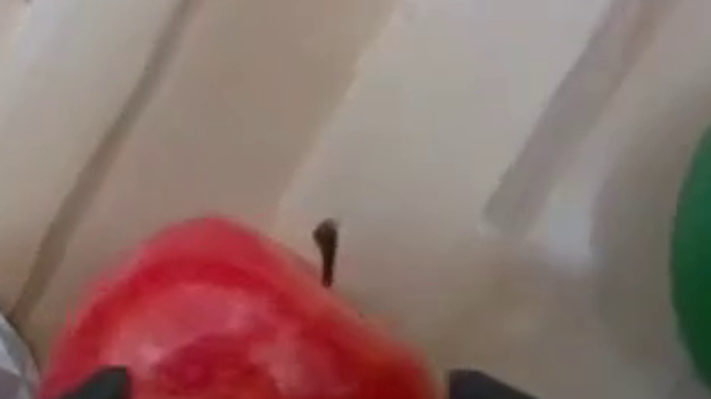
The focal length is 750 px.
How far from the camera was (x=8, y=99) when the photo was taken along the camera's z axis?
0.690 ft

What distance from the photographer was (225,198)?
207 mm

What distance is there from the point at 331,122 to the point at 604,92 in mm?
70

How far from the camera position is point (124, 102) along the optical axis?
0.210 metres

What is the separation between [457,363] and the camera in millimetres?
202

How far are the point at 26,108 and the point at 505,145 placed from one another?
13.6cm

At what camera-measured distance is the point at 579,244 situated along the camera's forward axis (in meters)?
0.206

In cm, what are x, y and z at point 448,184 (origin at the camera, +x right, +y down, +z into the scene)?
(2.4, -0.3, 20.7)

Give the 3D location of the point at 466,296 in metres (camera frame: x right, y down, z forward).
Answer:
(0.029, 0.026, 0.204)

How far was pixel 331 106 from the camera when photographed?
0.209 meters

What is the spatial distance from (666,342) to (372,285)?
2.93 inches

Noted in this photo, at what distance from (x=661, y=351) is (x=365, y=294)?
7.5cm

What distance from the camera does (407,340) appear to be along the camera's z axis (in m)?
0.203

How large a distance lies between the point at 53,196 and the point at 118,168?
0.069 feet

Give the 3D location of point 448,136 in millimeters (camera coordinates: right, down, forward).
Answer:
(24, -16, 208)

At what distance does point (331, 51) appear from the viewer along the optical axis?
21.1 cm

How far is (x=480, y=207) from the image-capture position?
20.7 centimetres

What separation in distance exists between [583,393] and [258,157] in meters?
0.106
